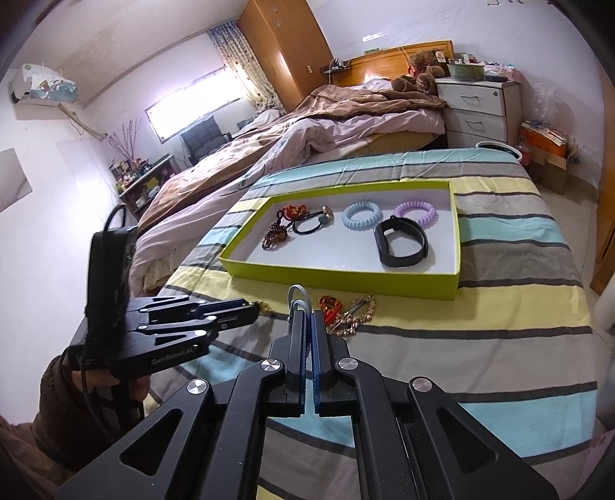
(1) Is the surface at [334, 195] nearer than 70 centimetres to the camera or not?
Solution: Yes.
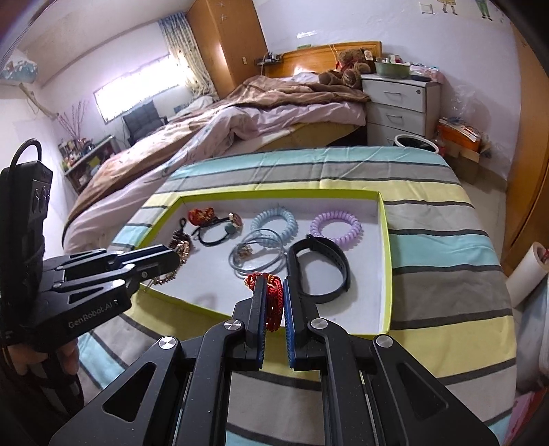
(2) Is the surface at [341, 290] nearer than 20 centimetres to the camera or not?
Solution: Yes.
